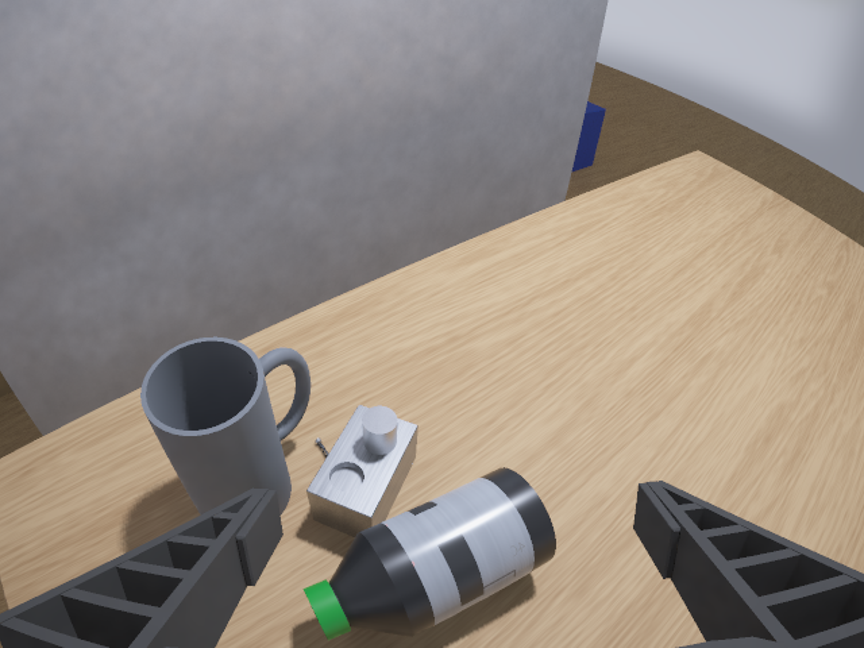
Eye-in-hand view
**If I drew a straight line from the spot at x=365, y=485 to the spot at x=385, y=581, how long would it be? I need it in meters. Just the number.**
0.07

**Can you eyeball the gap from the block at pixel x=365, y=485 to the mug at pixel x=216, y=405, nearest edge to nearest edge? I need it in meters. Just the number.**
0.02

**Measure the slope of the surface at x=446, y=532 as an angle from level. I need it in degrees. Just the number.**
2

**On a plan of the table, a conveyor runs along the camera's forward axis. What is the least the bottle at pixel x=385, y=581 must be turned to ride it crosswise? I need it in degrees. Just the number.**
29

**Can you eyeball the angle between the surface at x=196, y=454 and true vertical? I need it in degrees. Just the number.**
0

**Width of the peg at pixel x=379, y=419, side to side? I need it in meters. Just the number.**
0.02

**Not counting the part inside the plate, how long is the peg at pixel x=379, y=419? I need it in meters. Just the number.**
0.02

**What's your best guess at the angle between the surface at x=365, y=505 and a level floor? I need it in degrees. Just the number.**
1

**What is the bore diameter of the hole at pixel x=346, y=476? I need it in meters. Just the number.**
0.02

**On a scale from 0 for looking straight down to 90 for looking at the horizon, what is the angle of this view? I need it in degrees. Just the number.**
48

